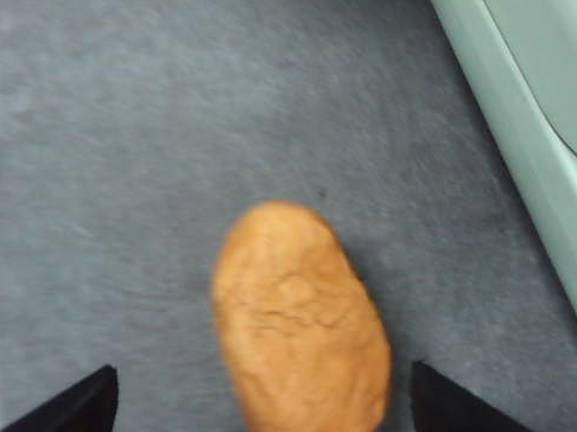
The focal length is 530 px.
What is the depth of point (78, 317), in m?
0.206
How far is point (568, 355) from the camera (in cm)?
20.3
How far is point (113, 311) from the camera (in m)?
0.207
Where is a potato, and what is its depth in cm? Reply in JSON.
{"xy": [302, 336], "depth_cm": 16.0}
